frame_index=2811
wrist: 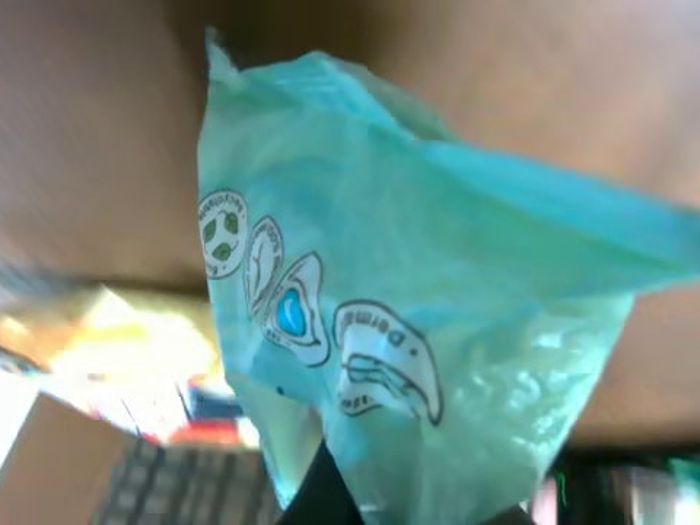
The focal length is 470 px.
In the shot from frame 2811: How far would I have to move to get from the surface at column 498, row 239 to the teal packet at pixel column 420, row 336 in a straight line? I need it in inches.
About 0.6 inches
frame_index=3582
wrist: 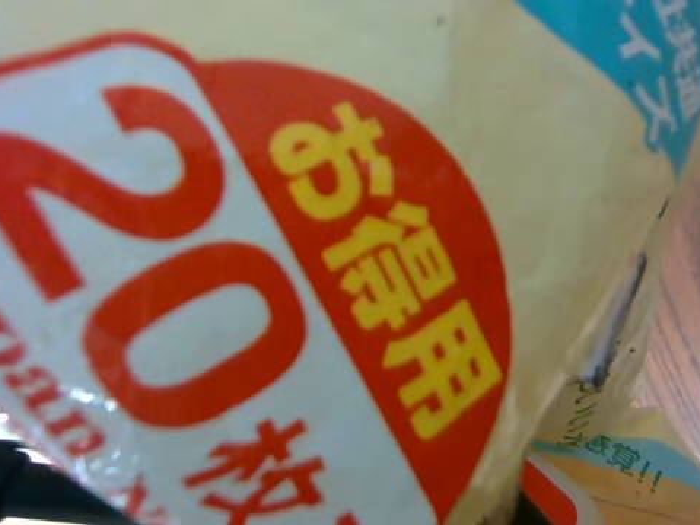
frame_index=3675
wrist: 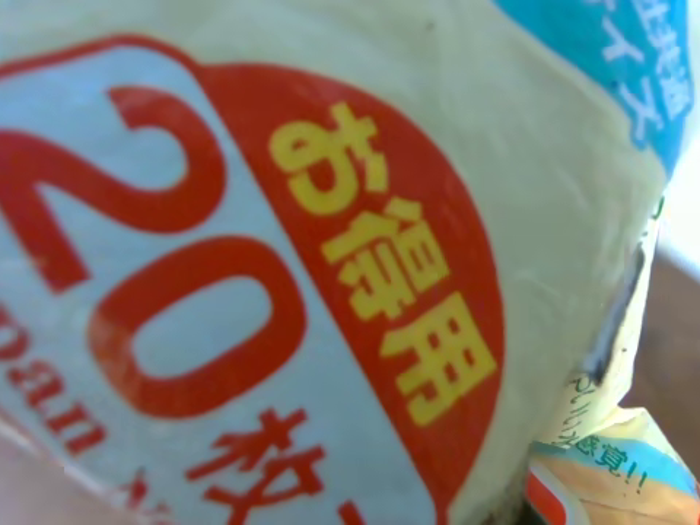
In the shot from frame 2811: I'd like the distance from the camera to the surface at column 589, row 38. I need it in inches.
About 2.8 inches
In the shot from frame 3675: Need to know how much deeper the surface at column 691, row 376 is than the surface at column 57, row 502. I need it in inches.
About 7.3 inches
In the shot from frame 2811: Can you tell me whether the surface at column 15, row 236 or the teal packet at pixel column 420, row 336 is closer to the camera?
The teal packet at pixel column 420, row 336
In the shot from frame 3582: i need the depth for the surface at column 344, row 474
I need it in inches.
About 2.1 inches
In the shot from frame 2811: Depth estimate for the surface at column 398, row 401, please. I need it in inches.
About 2.4 inches
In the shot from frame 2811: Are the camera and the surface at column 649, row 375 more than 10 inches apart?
No
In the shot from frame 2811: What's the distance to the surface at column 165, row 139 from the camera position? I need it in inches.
About 4.8 inches
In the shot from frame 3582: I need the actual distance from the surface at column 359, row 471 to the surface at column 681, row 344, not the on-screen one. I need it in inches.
About 9.2 inches
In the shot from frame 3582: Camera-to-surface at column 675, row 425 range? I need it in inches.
About 8.4 inches
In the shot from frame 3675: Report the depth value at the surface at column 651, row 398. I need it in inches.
About 12.5 inches
